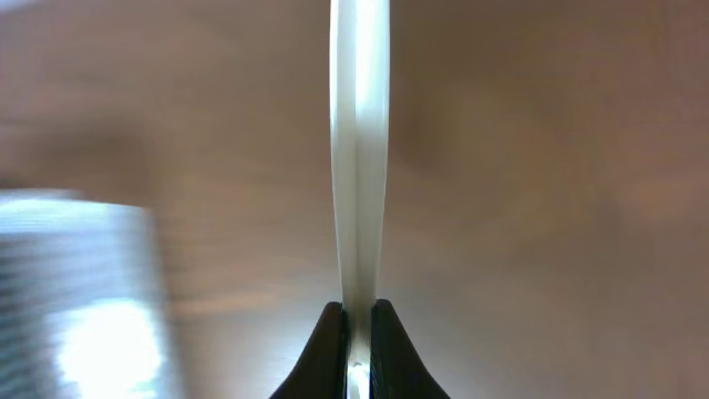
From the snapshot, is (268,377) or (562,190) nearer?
(562,190)

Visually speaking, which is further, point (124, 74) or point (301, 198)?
point (124, 74)

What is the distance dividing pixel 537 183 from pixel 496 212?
1.59 inches

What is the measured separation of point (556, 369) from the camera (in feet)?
0.942

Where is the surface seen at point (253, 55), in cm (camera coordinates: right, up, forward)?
(-8.9, 12.8, 32.4)

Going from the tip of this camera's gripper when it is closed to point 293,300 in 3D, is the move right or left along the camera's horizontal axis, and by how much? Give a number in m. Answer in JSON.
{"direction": "left", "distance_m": 0.051}

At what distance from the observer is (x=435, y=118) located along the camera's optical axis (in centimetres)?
30.4

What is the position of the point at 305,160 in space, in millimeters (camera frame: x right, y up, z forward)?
(-40, 33, 316)

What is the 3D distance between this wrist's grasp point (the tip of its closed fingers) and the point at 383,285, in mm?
217

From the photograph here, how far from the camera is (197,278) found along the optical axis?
32.4 cm

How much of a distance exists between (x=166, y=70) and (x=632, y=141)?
0.407m

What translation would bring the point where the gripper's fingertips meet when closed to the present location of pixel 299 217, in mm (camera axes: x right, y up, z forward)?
(-45, 17, 220)

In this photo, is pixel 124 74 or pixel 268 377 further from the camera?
pixel 124 74

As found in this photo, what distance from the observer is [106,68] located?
1.116 ft

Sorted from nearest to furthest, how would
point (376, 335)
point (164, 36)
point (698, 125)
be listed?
point (376, 335)
point (698, 125)
point (164, 36)

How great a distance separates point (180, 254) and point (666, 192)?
412 millimetres

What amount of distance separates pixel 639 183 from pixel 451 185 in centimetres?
14.8

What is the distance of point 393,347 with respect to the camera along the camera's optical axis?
6.8cm

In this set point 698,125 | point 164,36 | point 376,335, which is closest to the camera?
point 376,335

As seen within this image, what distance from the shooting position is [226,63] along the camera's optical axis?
1.071 feet

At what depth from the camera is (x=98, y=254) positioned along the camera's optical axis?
0.332 m

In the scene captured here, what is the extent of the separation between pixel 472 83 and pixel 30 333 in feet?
1.445

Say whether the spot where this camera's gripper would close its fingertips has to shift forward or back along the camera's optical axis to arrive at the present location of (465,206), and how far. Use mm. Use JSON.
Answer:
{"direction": "forward", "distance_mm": 204}

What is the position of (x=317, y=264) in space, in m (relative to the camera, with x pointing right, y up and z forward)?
(-0.029, -0.058, 0.312)

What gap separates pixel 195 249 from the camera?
0.325 metres

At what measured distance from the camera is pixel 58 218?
0.340m
